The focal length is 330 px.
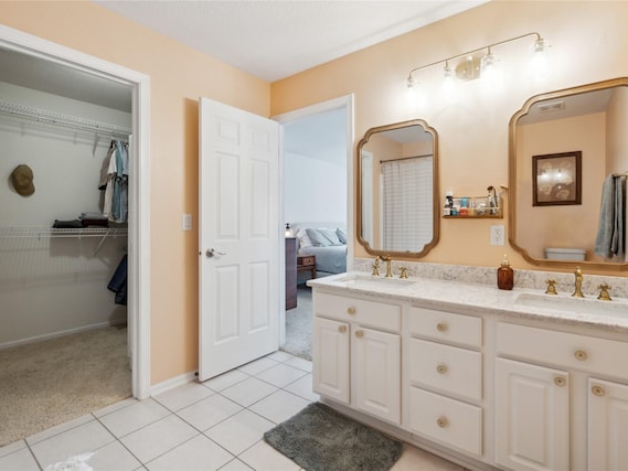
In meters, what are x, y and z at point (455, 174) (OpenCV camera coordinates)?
(0.90, -0.38, 2.06)

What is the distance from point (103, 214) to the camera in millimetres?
3593

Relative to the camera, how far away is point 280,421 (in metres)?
1.96

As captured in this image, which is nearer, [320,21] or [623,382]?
[623,382]

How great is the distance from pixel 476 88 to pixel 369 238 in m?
1.18

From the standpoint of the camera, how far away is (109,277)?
3813 millimetres

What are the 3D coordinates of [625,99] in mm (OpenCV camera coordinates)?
(1503, -655, 1535)

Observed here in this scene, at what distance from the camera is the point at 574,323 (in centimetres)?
123

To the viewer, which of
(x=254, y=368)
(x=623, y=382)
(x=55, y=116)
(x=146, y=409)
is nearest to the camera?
(x=623, y=382)

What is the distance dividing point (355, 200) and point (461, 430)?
62.7 inches

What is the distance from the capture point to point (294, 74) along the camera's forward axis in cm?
293

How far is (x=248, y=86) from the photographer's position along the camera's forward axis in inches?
116

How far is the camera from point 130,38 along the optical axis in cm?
222

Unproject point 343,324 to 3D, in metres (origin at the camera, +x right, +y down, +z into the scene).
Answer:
(0.18, 0.52, 1.94)

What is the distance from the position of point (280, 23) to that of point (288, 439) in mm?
2530

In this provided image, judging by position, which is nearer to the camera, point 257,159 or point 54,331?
point 257,159

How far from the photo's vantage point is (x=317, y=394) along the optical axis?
2173 millimetres

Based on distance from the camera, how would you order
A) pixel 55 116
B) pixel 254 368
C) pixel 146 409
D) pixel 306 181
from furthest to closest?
pixel 306 181 > pixel 55 116 > pixel 254 368 > pixel 146 409

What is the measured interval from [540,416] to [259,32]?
106 inches

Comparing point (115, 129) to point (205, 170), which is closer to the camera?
point (205, 170)

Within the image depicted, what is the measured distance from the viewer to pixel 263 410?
2094mm

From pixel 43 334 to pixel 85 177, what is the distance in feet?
5.35

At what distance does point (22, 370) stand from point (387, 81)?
3.55 metres
